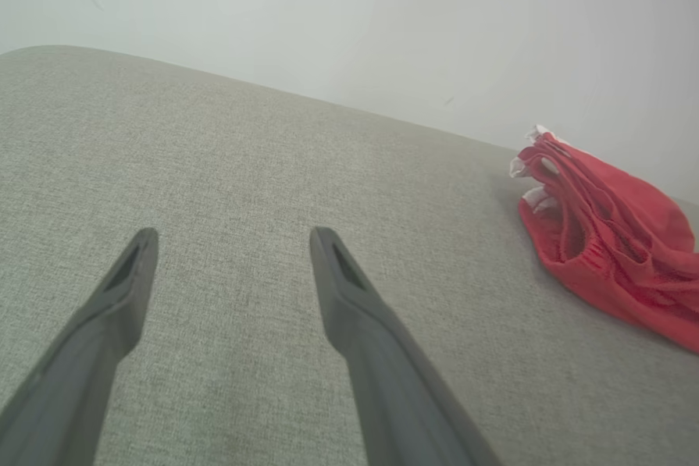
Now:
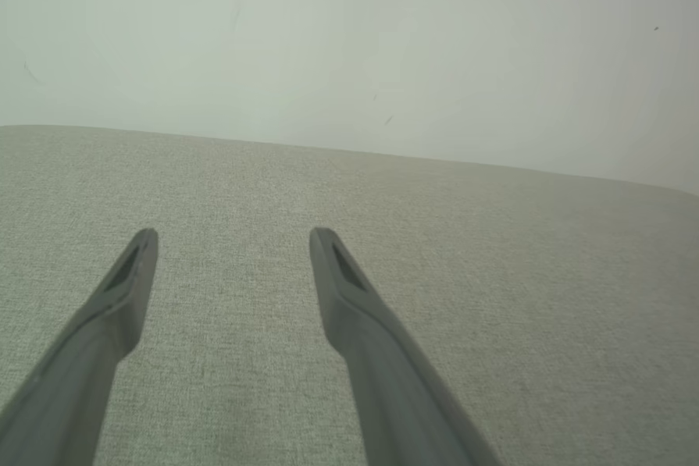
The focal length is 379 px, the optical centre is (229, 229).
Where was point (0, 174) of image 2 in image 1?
[59, 87]
